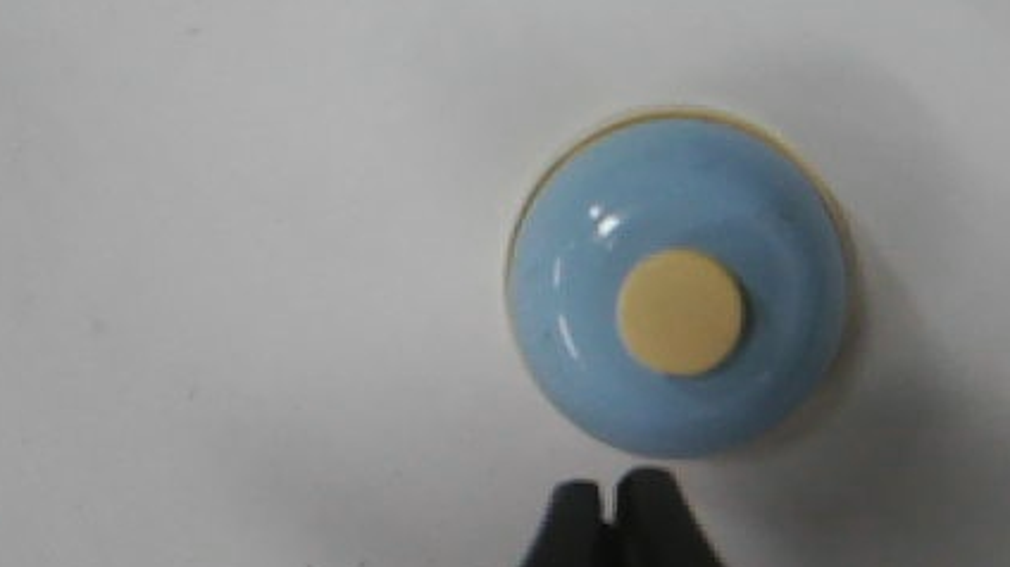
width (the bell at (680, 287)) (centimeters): 6
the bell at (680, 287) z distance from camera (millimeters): 184
